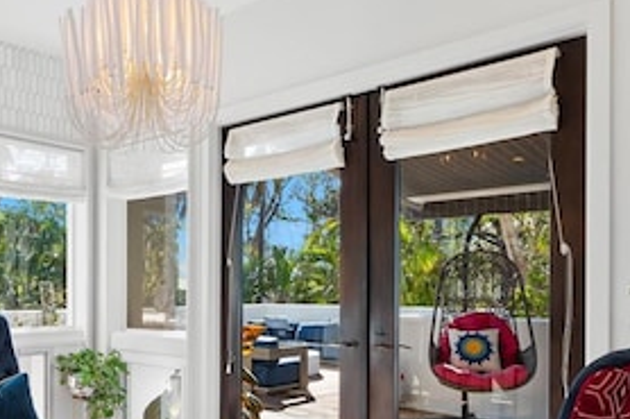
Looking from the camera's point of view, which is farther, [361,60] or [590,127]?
[361,60]

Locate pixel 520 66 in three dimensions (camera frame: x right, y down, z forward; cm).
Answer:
(81, -57, 311)

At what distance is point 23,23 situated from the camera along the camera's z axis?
13.5 feet

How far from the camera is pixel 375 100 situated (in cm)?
357

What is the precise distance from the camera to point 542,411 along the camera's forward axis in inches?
120

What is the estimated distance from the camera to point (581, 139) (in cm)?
299

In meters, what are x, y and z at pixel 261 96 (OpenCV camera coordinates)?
(-0.33, -0.63, 3.95)

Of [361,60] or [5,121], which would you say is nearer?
[361,60]

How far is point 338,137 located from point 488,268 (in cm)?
100

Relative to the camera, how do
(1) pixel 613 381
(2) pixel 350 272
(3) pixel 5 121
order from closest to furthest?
(1) pixel 613 381
(2) pixel 350 272
(3) pixel 5 121

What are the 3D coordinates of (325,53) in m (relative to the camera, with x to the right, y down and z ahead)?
(0.02, -0.80, 3.74)

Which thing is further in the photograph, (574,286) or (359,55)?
(359,55)

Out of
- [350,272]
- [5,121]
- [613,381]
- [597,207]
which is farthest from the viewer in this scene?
[5,121]

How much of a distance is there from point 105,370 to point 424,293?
2.17 metres

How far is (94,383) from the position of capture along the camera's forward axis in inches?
164

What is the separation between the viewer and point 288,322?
383 centimetres

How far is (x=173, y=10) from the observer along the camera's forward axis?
100 inches

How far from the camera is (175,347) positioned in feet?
13.7

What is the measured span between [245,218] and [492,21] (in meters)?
1.66

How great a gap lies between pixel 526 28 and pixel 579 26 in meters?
0.19

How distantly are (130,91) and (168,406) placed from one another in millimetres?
2443

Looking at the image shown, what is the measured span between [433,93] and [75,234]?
2811 mm

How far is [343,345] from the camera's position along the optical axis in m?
3.57
